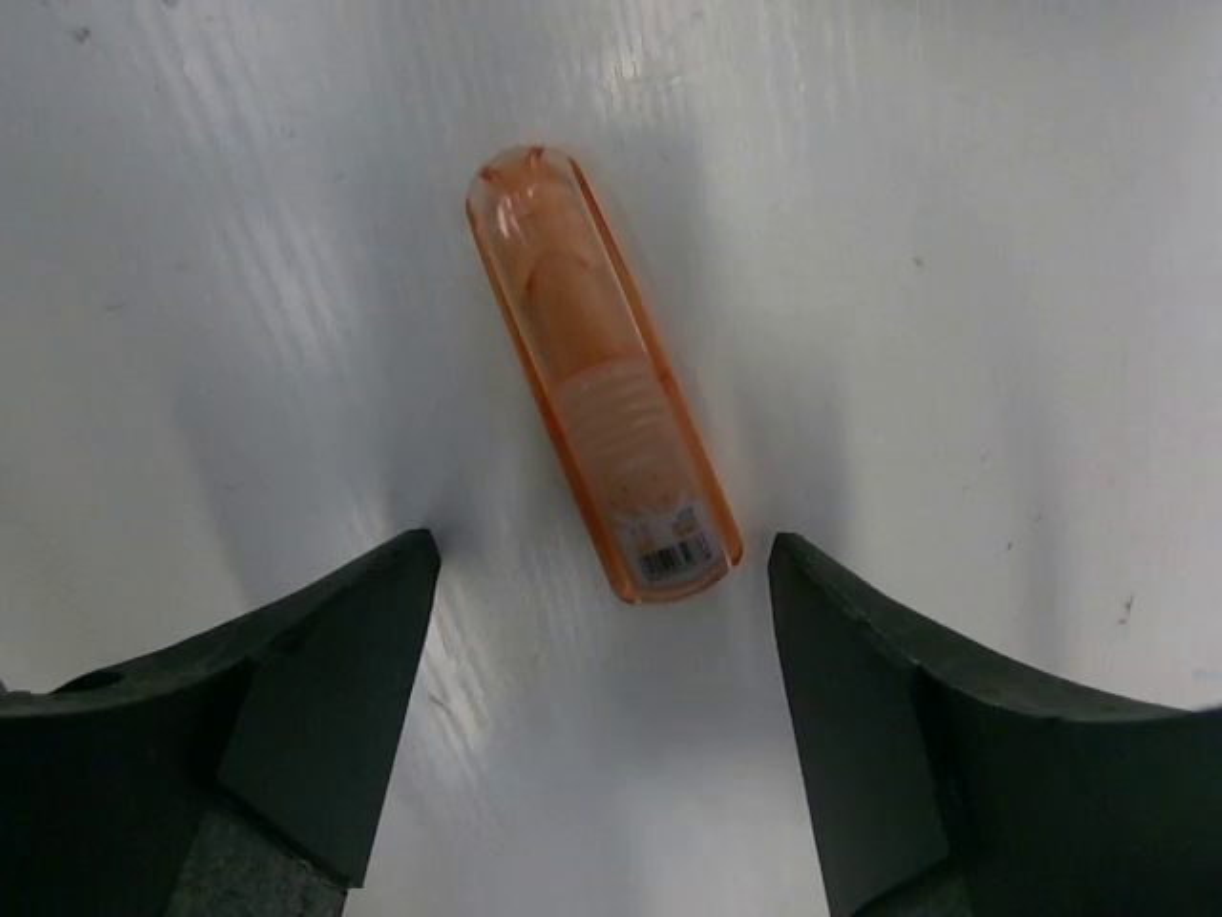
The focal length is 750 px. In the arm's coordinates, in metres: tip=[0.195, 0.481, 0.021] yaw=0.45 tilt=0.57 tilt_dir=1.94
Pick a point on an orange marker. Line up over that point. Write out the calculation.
Orange marker: pixel (646, 491)
Where the gripper would land: (598, 549)
Offset right in the picture: about 0.009 m
Offset up in the picture: about 0.017 m
Picture right, in the arm's axes = (cos(yaw), sin(yaw)) = (cos(0.45), sin(0.45)) = (0.900, 0.435)
Picture up, in the arm's axes = (-sin(yaw), cos(yaw)) = (-0.435, 0.900)
Move = offset right * picture right + offset up * picture up = 0.009 * (0.900, 0.435) + 0.017 * (-0.435, 0.900) = (0.001, 0.019) m
Target = tip + move = (0.195, 0.481) + (0.001, 0.019) = (0.196, 0.500) m
Length of the move = sqrt(0.001^2 + 0.019^2) = 0.019 m
Lined up to begin with (within 0.02 m)? 0.019 < 0.02, so yes
